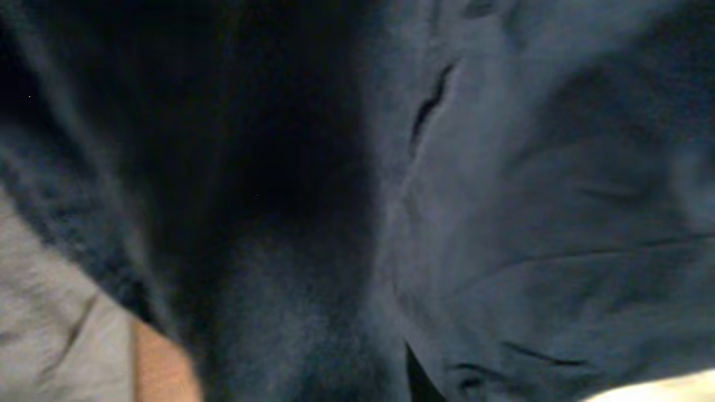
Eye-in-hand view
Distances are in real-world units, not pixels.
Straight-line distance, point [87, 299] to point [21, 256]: 2.4 inches.
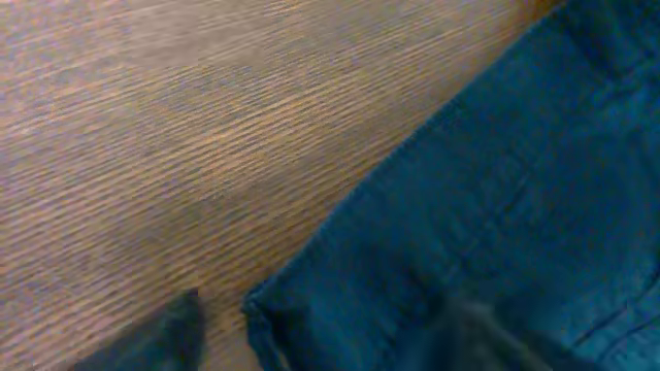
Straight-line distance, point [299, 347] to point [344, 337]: 0.6 inches.
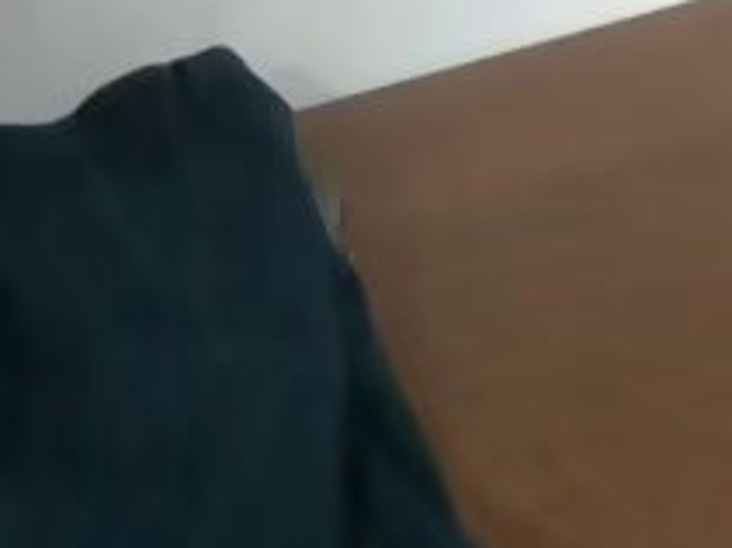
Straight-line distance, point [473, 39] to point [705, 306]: 10.9 inches.
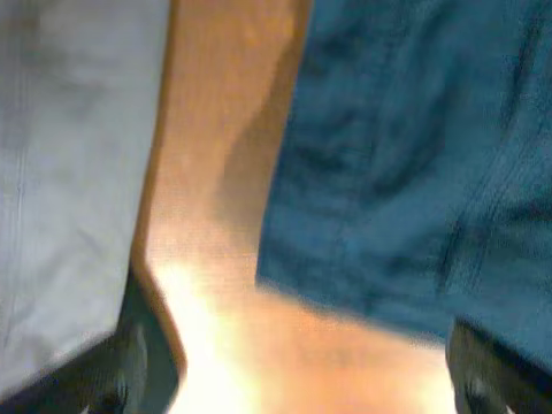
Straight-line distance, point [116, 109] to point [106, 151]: 0.8 inches.
